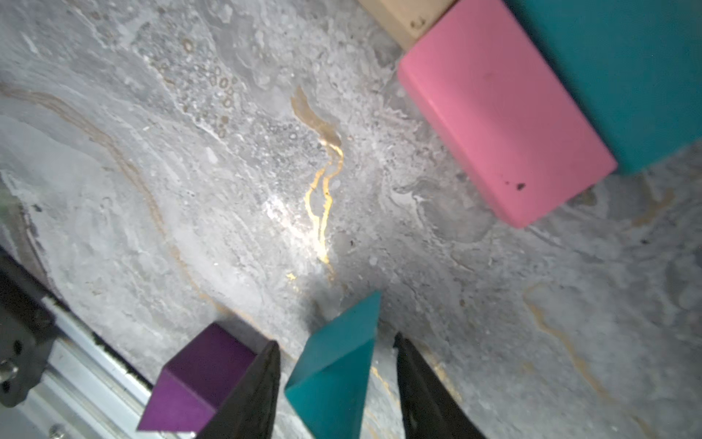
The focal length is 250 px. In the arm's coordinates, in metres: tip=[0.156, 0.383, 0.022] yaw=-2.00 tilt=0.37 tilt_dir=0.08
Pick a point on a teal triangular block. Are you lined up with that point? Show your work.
Teal triangular block: pixel (333, 376)
Going straight down, the gripper lands at: (341, 354)
Gap right in the image ≈ -0.001 m
Gap up in the image ≈ 0.002 m
Image right, in the arm's axes = (cos(yaw), sin(yaw)) = (cos(-2.00), sin(-2.00)) = (-0.416, -0.909)
Image up, in the arm's axes = (-sin(yaw), cos(yaw)) = (0.909, -0.416)
Move = gap right * image right + gap up * image up = -0.001 * (-0.416, -0.909) + 0.002 * (0.909, -0.416) = (0.002, 0.000) m
Target = tip + move = (0.156, 0.383) + (0.002, 0.000) = (0.158, 0.383) m
Distance to move = sqrt(0.002^2 + 0.000^2) = 0.002 m
Lined up (within 0.02 m)? 0.002 < 0.02, so yes
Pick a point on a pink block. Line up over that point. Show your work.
Pink block: pixel (501, 114)
Going straight down, the gripper lands at: (341, 354)
Gap right in the image ≈ 0.048 m
Gap up in the image ≈ 0.081 m
Image right, in the arm's axes = (cos(yaw), sin(yaw)) = (cos(-2.00), sin(-2.00)) = (-0.416, -0.909)
Image up, in the arm's axes = (-sin(yaw), cos(yaw)) = (0.909, -0.416)
Move = gap right * image right + gap up * image up = 0.048 * (-0.416, -0.909) + 0.081 * (0.909, -0.416) = (0.054, -0.077) m
Target = tip + move = (0.156, 0.383) + (0.054, -0.077) = (0.210, 0.306) m
Distance to move = sqrt(0.054^2 + (-0.077)^2) = 0.094 m
Lined up before moving (within 0.02 m)? 0.094 >= 0.02, so no
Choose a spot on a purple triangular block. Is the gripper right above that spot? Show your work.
Purple triangular block: pixel (197, 380)
Going straight down, the gripper lands at: (341, 354)
Gap right in the image ≈ -0.057 m
Gap up in the image ≈ -0.013 m
Image right, in the arm's axes = (cos(yaw), sin(yaw)) = (cos(-2.00), sin(-2.00)) = (-0.416, -0.909)
Image up, in the arm's axes = (-sin(yaw), cos(yaw)) = (0.909, -0.416)
Move = gap right * image right + gap up * image up = -0.057 * (-0.416, -0.909) + (-0.013) * (0.909, -0.416) = (0.012, 0.057) m
Target = tip + move = (0.156, 0.383) + (0.012, 0.057) = (0.168, 0.440) m
Distance to move = sqrt(0.012^2 + 0.057^2) = 0.058 m
Lined up (within 0.02 m)? 0.058 >= 0.02, so no
